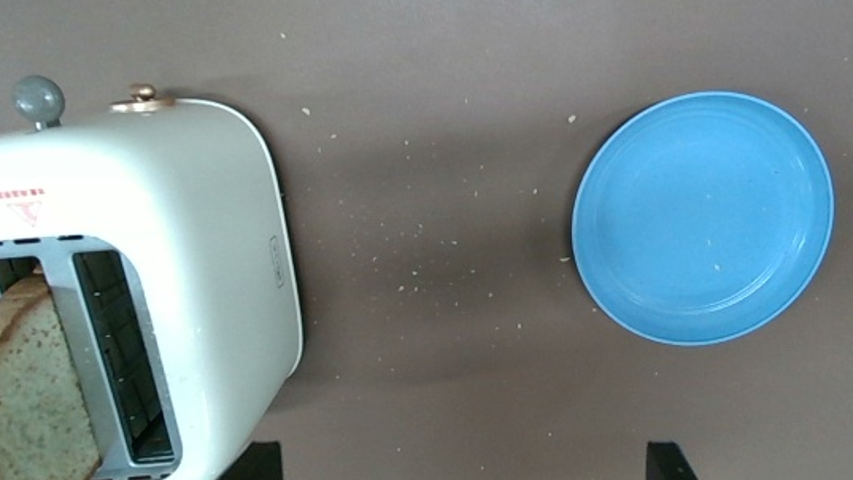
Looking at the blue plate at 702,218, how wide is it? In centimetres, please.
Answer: about 19.9 centimetres
